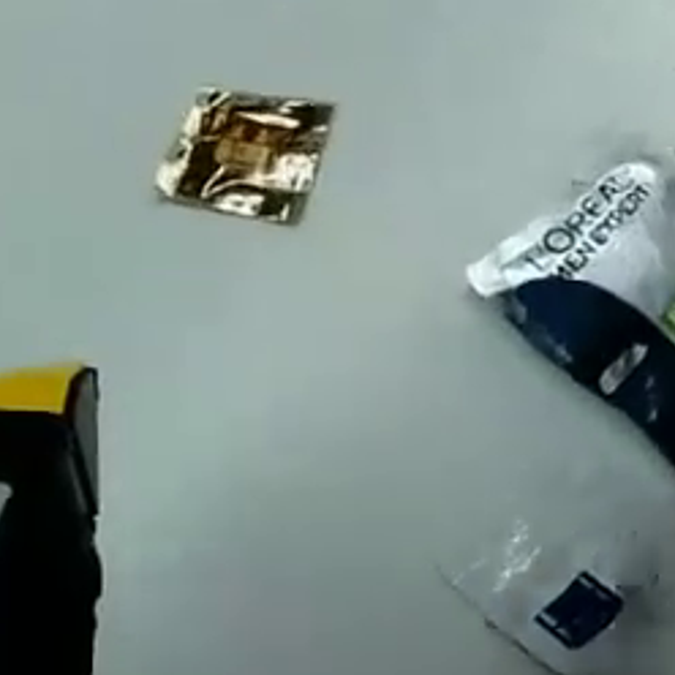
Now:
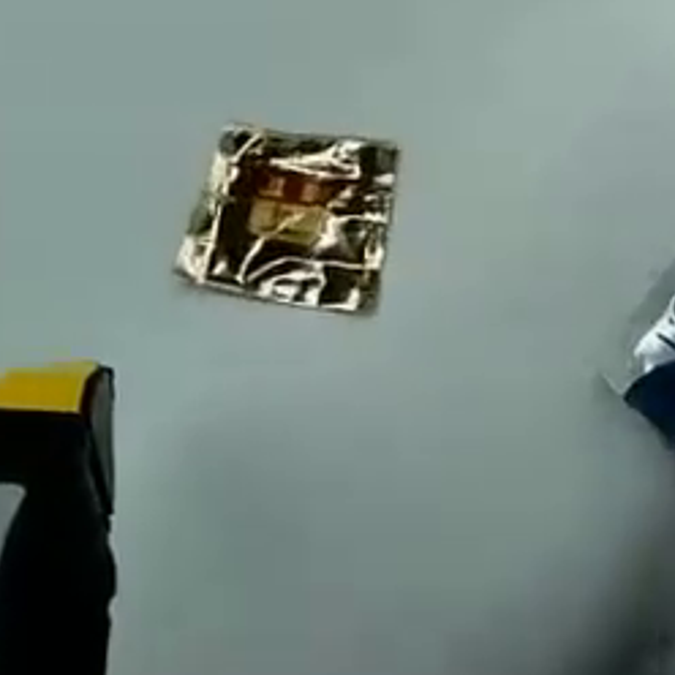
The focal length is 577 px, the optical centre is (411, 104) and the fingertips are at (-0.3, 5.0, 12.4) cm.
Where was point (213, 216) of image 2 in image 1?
[186, 150]
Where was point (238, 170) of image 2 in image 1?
[208, 118]
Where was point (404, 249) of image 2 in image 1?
[328, 179]
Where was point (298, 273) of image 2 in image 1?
[245, 192]
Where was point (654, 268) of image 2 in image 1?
[532, 209]
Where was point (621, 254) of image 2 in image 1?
[503, 196]
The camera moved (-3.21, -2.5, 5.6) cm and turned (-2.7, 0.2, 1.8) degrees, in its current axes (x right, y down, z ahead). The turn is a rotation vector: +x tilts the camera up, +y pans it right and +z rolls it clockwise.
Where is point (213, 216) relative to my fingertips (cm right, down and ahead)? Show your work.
In image 1: (186, 150)
Lens distortion: small
With the camera's turn undone = (186, 150) rotated by (2.7, -0.2, -1.8) degrees = (185, 130)
Parallax in y = 130 - 216 = -86 px
Pixels from centre = 130 - 104 = 26 px
Depth = (focal length · move down - pixels from centre · move ahead) / parallax = (577 · (-2.5) - 26 · 5.6) / (-86) = (-1442.5 - 145.6) / (-86) = -1588.1 / (-86) = 18.5 cm
Right of the camera ≈ -6.7 cm
Down from the camera ≈ 3.8 cm
Offset = (right, down, depth) - fingertips = (-6.7, 3.8, 18.5) - (-0.3, 5.0, 12.4) = (-6.4, -1.2, 6.1) cm
Between the fingers? no
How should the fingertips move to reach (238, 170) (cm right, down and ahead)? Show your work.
In image 1: (208, 118)
Lens distortion: small
With the camera's turn undone = (208, 118) rotated by (2.7, -0.2, -1.8) degrees = (206, 97)
Parallax in y = 97 - 170 = -73 px
Pixels from centre = 97 - 104 = -7 px
Depth = (focal length · move down - pixels from centre · move ahead) / parallax = (577 · (-2.5) - (-7) · 5.6) / (-73) = (-1442.5 - (-39.2)) / (-73) = -1403.3 / (-73) = 19.2 cm
Right of the camera ≈ -6.0 cm
Down from the camera ≈ 2.3 cm
Offset = (right, down, depth) - fingertips = (-6.0, 2.3, 19.2) - (-0.3, 5.0, 12.4) = (-5.7, -2.7, 6.8) cm
Between the fingers? no
